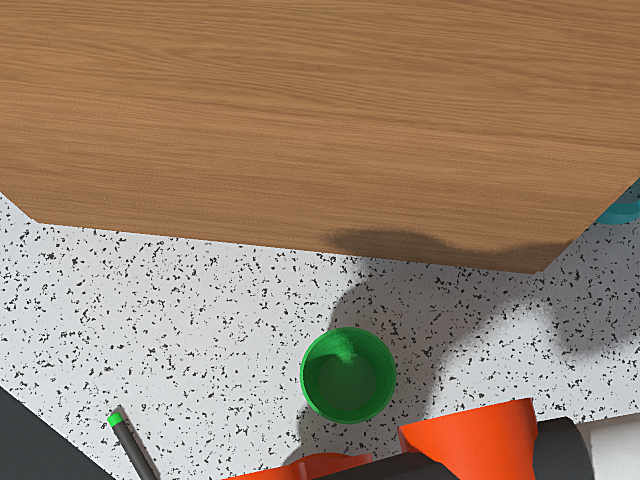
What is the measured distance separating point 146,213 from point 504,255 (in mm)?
325

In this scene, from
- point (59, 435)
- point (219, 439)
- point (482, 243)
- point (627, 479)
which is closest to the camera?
point (627, 479)

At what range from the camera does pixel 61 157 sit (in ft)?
3.22

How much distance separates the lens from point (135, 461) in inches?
48.15

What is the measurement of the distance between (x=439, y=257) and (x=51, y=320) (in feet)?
1.24

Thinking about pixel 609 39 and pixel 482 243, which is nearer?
pixel 609 39

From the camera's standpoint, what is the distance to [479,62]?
0.81 meters

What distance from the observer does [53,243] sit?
127.5 centimetres

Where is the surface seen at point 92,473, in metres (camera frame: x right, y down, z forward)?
(-0.331, 0.339, 1.897)

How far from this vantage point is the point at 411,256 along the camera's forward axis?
124.0 cm

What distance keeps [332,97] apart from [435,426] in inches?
9.62

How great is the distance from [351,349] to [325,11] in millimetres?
494

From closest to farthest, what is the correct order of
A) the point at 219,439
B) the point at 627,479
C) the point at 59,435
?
the point at 627,479
the point at 219,439
the point at 59,435

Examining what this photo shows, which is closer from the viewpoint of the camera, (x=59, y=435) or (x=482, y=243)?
(x=482, y=243)

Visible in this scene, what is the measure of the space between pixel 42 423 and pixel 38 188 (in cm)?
87.7

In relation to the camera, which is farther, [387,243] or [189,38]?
[387,243]

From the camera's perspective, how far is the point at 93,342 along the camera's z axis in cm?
125.7

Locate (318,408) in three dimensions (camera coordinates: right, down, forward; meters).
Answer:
(-0.001, 0.151, 1.172)

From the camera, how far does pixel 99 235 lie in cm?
127.6

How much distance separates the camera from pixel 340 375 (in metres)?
1.25

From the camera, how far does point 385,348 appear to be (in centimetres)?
117.7

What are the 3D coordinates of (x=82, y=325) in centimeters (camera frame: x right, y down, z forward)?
(-22.9, 8.3, 126.0)

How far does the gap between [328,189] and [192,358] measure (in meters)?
0.33
